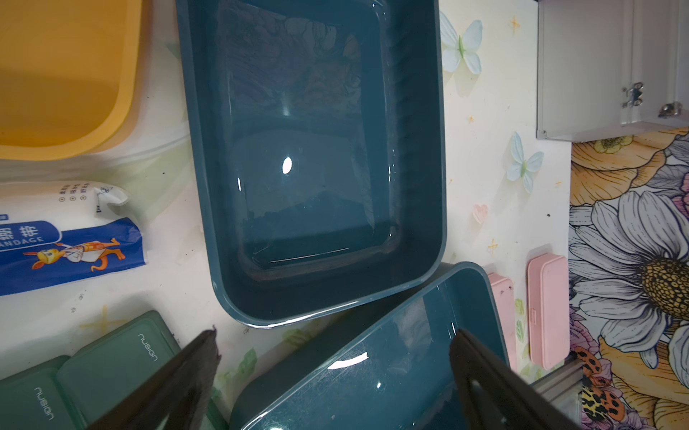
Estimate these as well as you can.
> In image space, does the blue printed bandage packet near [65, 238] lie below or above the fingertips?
above
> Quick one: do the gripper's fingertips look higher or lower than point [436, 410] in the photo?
higher
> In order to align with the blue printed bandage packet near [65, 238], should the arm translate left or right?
left
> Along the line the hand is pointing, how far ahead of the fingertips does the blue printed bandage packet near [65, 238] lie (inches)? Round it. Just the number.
4
